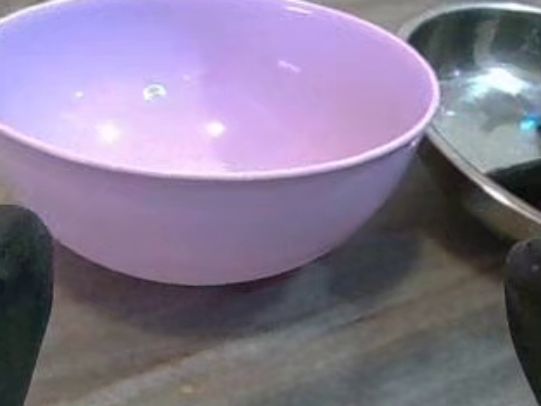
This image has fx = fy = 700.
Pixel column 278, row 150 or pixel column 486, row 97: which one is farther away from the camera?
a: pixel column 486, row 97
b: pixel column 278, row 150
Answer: a
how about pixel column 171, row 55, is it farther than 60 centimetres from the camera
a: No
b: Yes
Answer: a
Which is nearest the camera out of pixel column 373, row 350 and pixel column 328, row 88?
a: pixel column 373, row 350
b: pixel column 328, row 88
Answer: a
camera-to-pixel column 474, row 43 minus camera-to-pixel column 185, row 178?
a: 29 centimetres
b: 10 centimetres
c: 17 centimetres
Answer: c
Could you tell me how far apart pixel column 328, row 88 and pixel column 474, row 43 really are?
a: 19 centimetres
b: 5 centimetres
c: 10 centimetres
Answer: c
